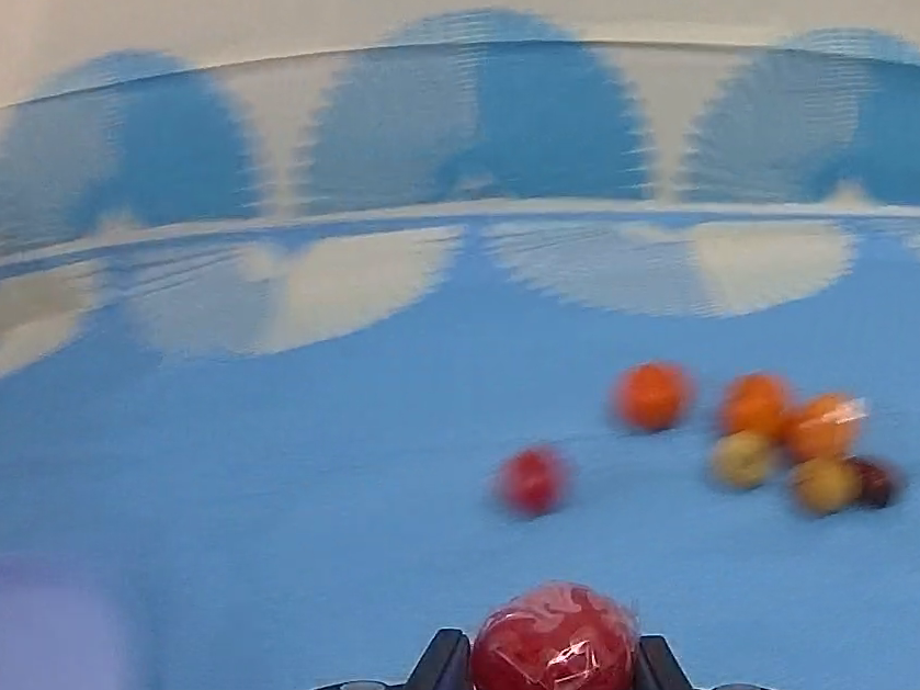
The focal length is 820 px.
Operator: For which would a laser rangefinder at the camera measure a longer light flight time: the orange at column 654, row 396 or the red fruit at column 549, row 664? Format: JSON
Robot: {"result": "the orange"}
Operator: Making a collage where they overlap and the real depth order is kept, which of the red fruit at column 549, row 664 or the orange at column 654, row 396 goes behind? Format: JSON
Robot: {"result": "the orange"}
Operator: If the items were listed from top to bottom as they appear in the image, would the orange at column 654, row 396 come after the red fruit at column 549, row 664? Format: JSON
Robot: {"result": "no"}
